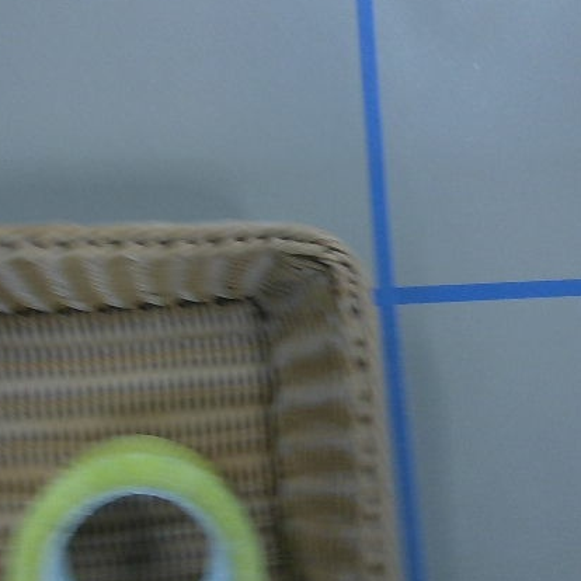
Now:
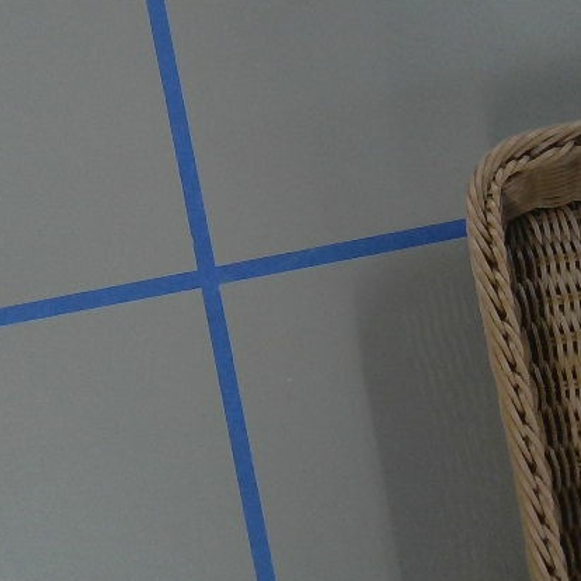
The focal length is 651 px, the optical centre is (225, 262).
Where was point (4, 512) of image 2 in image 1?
out of view
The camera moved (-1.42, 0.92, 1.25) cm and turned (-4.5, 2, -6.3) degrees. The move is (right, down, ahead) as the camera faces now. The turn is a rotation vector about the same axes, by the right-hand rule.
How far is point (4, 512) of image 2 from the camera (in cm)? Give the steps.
Match in image 1: out of view, so can't triangulate
Depth ≈ 36.9 cm
